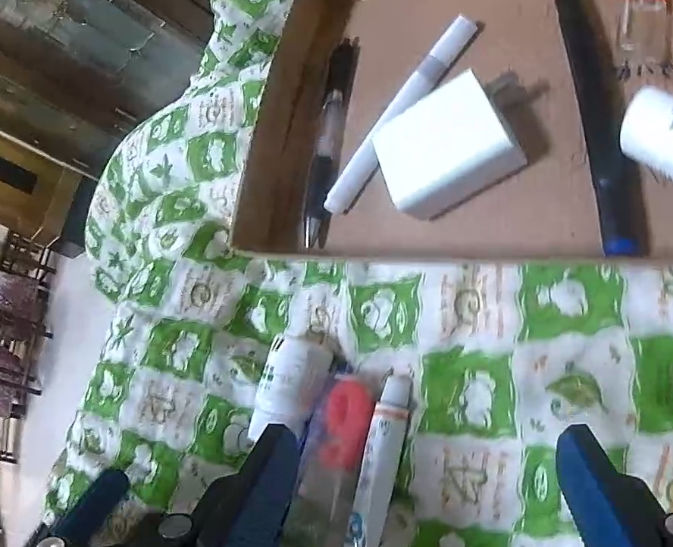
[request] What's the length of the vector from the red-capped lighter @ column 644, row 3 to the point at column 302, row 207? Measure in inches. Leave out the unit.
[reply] 8.7
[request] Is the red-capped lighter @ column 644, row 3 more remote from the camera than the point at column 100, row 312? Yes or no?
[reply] no
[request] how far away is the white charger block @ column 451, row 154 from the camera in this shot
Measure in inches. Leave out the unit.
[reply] 7.2
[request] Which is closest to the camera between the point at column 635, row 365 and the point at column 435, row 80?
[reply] point at column 635, row 365
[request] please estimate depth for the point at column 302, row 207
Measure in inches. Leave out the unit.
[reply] 11.0
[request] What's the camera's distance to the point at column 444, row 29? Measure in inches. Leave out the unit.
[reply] 9.4
